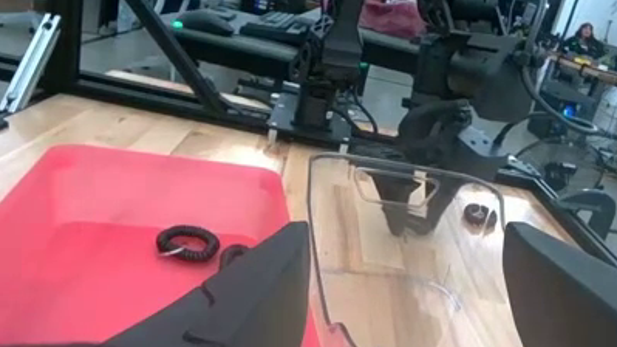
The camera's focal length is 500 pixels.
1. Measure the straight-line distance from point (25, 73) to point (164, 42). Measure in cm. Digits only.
17.4
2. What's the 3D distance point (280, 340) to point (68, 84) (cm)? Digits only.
75.6
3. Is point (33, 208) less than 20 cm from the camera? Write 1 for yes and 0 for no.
0
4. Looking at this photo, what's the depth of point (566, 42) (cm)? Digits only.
439.7
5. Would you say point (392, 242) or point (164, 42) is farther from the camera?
point (164, 42)
